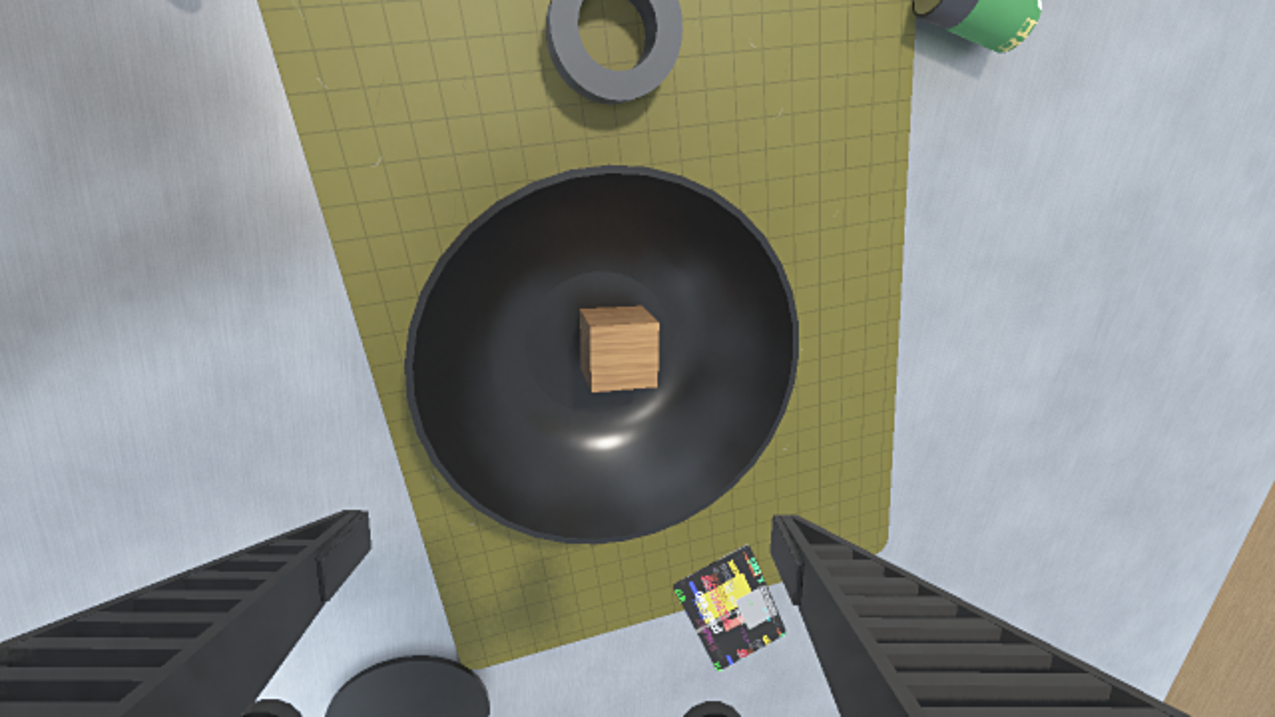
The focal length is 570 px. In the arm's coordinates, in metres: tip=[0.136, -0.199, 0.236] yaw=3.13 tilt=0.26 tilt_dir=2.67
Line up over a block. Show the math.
Block: pixel (618, 347)
Going straight down, the gripper lands at: (521, 307)
Error right in the image ≈ 0.040 m
Error up in the image ≈ -0.013 m
Image right, in the arm's axes = (cos(yaw), sin(yaw)) = (cos(3.13), sin(3.13)) = (-1.000, 0.012)
Image up, in the arm's axes = (-sin(yaw), cos(yaw)) = (-0.012, -1.000)
Move = error right × image right + error up × image up = 0.040 × (-1.000, 0.012) + (-0.013) × (-0.012, -1.000) = (-0.040, 0.013) m
Goal = tip + move = (0.136, -0.199) + (-0.040, 0.013) = (0.096, -0.186) m
Distance to move = √((-0.040)² + 0.013²) = 0.042 m
Already lined up (within 0.02 m)? 0.042 ≥ 0.02, so no
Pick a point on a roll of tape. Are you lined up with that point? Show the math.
Roll of tape: pixel (600, 80)
Going straight down, the gripper lands at: (521, 307)
Error right in the image ≈ 0.036 m
Error up in the image ≈ 0.096 m
Image right, in the arm's axes = (cos(yaw), sin(yaw)) = (cos(3.13), sin(3.13)) = (-1.000, 0.012)
Image up, in the arm's axes = (-sin(yaw), cos(yaw)) = (-0.012, -1.000)
Move = error right × image right + error up × image up = 0.036 × (-1.000, 0.012) + 0.096 × (-0.012, -1.000) = (-0.037, -0.096) m
Goal = tip + move = (0.136, -0.199) + (-0.037, -0.096) = (0.099, -0.295) m
Distance to move = √((-0.037)² + (-0.096)²) = 0.103 m
Lined up (within 0.02 m)? 0.103 ≥ 0.02, so no
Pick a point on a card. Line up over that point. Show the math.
Card: pixel (730, 608)
Going straight down, the gripper lands at: (521, 307)
Error right in the image ≈ 0.122 m
Error up in the image ≈ -0.205 m
Image right, in the arm's axes = (cos(yaw), sin(yaw)) = (cos(3.13), sin(3.13)) = (-1.000, 0.012)
Image up, in the arm's axes = (-sin(yaw), cos(yaw)) = (-0.012, -1.000)
Move = error right × image right + error up × image up = 0.122 × (-1.000, 0.012) + (-0.205) × (-0.012, -1.000) = (-0.120, 0.206) m
Goal = tip + move = (0.136, -0.199) + (-0.120, 0.206) = (0.016, 0.007) m
Distance to move = √((-0.120)² + 0.206²) = 0.238 m
Already lined up (within 0.02 m)? 0.238 ≥ 0.02, so no
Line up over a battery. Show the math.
Battery: pixel (983, 20)
Going straight down, the gripper lands at: (521, 307)
Error right in the image ≈ 0.211 m
Error up in the image ≈ 0.128 m
Image right, in the arm's axes = (cos(yaw), sin(yaw)) = (cos(3.13), sin(3.13)) = (-1.000, 0.012)
Image up, in the arm's axes = (-sin(yaw), cos(yaw)) = (-0.012, -1.000)
Move = error right × image right + error up × image up = 0.211 × (-1.000, 0.012) + 0.128 × (-0.012, -1.000) = (-0.213, -0.125) m
Goal = tip + move = (0.136, -0.199) + (-0.213, -0.125) = (-0.077, -0.324) m
Distance to move = √((-0.213)² + (-0.125)²) = 0.247 m
Already lined up (within 0.02 m)? 0.247 ≥ 0.02, so no
